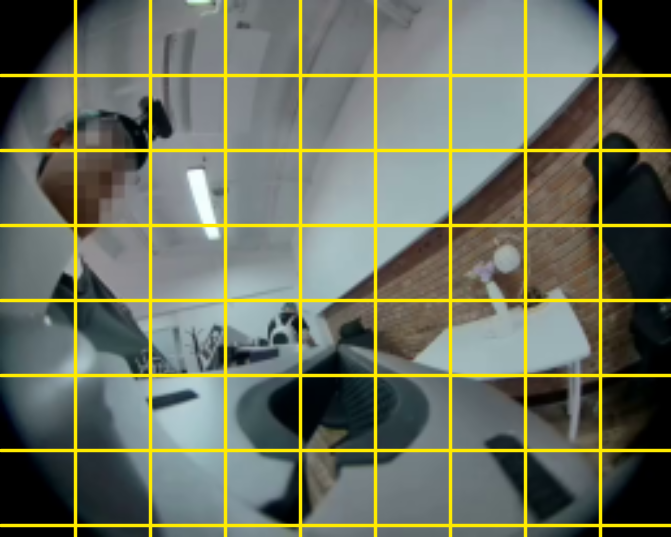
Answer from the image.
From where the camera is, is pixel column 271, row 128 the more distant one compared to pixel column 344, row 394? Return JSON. {"value": true}
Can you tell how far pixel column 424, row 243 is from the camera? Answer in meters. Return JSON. {"value_m": 1.12}
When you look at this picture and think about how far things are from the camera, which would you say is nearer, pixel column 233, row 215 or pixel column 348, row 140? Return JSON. {"value": "pixel column 348, row 140"}
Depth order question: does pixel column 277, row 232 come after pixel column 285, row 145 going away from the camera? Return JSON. {"value": true}
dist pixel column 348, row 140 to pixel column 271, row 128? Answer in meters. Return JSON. {"value_m": 0.93}
